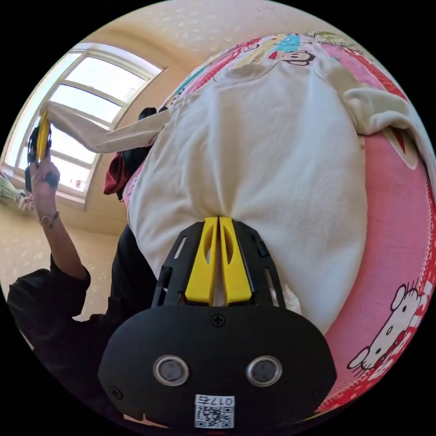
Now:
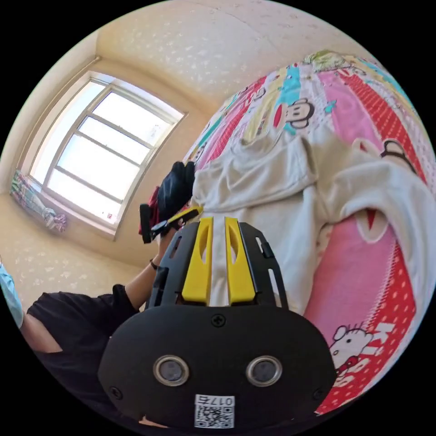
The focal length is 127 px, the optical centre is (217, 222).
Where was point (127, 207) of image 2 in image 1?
[96, 170]
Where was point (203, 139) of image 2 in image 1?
[181, 87]
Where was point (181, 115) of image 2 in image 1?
[159, 70]
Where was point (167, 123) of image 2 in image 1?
[143, 80]
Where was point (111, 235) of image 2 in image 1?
[81, 203]
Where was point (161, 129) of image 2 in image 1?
[136, 86]
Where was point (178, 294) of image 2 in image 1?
on the gripper
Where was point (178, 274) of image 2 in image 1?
on the gripper
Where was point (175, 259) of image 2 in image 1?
on the gripper
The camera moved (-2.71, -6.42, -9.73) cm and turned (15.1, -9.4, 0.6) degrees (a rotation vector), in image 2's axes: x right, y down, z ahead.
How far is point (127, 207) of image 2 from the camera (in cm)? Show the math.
Match in image 1: (96, 170)
Lens distortion: too large to triangulate
Estimated depth ≈ 132.2 cm
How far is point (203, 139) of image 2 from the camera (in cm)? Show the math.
Match in image 1: (181, 87)
Lens distortion: too large to triangulate
Estimated depth ≈ 88.7 cm
